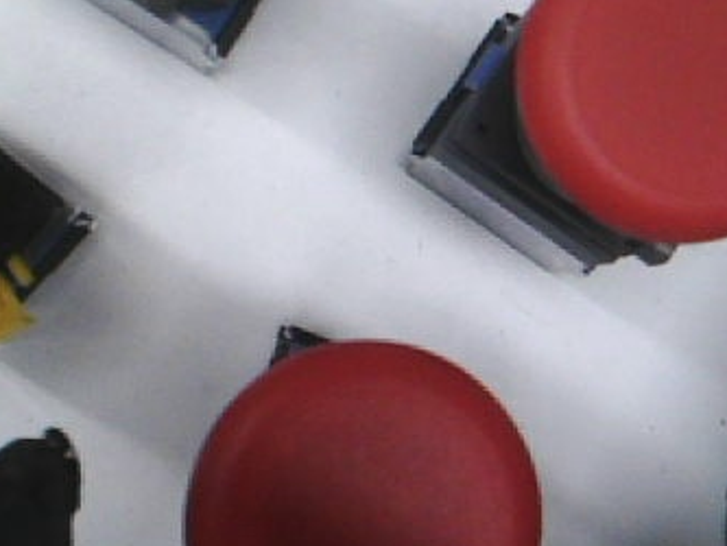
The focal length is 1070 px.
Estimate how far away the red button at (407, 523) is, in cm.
11.5
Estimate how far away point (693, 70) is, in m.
0.121
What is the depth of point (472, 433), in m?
0.114
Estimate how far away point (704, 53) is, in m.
0.121
